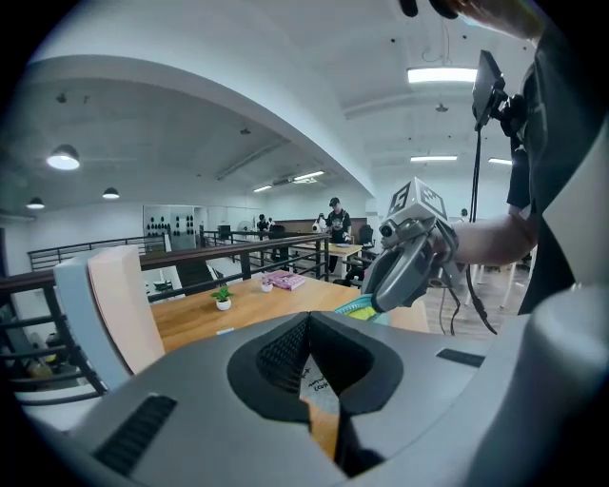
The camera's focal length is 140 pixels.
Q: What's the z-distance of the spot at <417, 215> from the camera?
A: about 16 cm
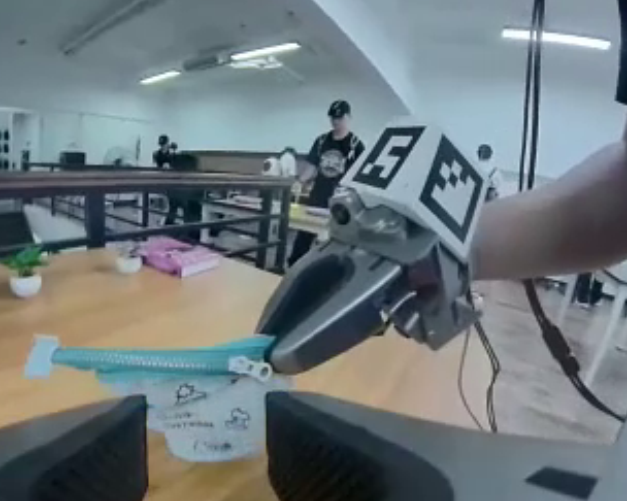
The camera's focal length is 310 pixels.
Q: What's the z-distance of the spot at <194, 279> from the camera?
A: about 70 cm
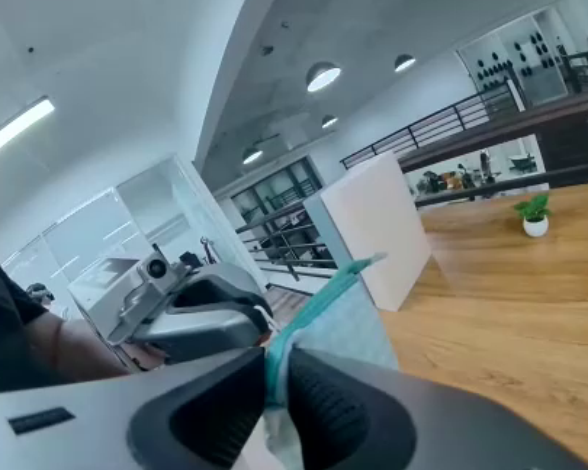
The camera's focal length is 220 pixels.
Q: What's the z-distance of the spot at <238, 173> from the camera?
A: about 489 cm
